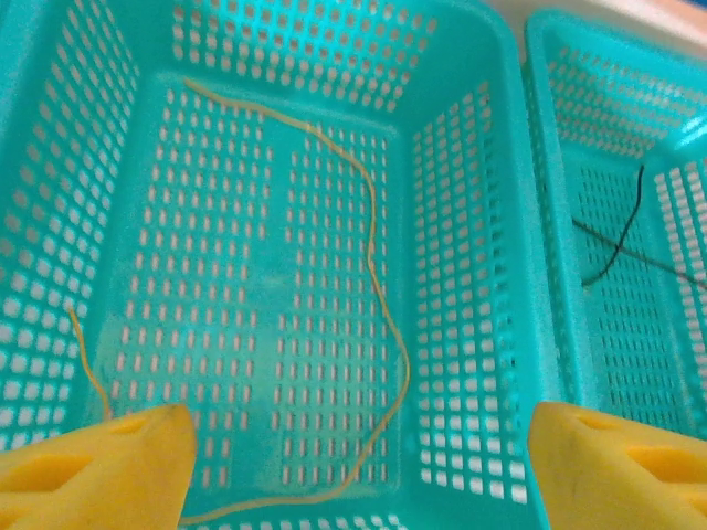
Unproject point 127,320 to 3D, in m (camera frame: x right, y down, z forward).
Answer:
(-0.130, 0.032, 0.247)

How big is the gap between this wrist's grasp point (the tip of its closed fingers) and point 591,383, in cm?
17.6

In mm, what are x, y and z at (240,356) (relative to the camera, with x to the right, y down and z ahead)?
(-69, 56, 264)

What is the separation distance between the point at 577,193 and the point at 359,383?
0.28 m

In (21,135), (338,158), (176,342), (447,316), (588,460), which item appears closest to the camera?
(588,460)

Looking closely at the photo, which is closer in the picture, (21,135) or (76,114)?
(21,135)

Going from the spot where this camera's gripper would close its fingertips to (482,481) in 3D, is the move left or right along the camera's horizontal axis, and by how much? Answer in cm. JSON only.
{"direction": "right", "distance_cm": 6.6}

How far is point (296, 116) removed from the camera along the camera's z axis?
0.33 m

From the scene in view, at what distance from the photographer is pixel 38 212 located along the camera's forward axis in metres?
0.19

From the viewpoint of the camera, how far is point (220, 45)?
291 mm

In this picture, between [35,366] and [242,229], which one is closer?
[35,366]

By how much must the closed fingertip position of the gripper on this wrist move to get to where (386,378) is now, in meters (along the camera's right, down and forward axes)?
(0.020, 0.042, 0.198)

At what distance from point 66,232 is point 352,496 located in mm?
216

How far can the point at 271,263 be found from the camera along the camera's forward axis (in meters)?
0.29

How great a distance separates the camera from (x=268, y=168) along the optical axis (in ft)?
1.01

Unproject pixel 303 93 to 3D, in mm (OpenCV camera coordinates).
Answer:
(-38, -128, 325)

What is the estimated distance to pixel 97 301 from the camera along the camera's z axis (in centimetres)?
24.0

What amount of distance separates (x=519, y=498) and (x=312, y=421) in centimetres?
12.2

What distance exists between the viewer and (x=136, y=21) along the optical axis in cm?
26.0

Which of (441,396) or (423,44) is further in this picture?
(423,44)

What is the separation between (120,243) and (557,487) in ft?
0.84

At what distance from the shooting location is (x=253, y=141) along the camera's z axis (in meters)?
0.31

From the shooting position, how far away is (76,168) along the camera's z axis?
21.7 cm

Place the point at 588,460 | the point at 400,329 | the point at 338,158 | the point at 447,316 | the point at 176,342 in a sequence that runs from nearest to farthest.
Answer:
the point at 588,460
the point at 176,342
the point at 447,316
the point at 400,329
the point at 338,158

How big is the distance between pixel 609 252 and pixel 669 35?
0.617 ft

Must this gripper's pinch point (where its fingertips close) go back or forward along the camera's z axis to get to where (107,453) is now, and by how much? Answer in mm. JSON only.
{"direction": "back", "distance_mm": 22}

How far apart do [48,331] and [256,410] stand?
11.7 cm
